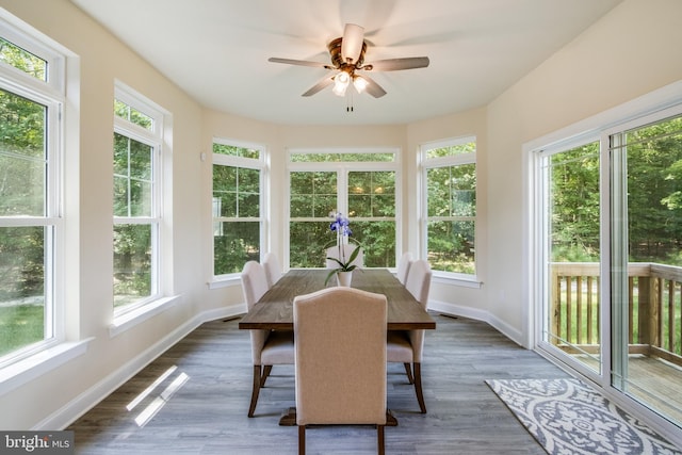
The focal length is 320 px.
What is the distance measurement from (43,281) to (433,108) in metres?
4.04

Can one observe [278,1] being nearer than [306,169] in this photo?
Yes

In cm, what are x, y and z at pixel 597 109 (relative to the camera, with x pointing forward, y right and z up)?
(230, 185, 85)

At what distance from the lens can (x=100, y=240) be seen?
2.34 metres

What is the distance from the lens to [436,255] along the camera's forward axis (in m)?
4.54

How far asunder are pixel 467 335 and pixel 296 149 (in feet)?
10.9

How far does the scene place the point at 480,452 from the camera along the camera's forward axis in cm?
178

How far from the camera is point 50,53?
6.63 feet

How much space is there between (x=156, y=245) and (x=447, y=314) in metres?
3.60

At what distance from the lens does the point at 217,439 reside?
1876 mm

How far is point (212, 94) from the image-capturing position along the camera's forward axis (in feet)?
11.7

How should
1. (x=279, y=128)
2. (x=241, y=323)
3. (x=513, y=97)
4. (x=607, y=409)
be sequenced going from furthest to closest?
(x=279, y=128), (x=513, y=97), (x=607, y=409), (x=241, y=323)

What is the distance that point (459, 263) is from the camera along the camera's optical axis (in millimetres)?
4336

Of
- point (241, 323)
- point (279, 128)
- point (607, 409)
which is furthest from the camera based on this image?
point (279, 128)

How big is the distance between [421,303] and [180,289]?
104 inches

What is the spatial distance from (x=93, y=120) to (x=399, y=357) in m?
2.68

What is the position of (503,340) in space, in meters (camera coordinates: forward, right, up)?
(3.39, 1.73, -1.20)

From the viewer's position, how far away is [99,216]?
91.7 inches

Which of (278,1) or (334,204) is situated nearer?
(278,1)

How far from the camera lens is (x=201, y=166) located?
398 cm

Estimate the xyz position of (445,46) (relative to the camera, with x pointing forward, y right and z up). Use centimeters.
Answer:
(252, 83, 144)

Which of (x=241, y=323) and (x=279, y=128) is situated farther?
(x=279, y=128)

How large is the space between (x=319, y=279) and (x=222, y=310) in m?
1.82
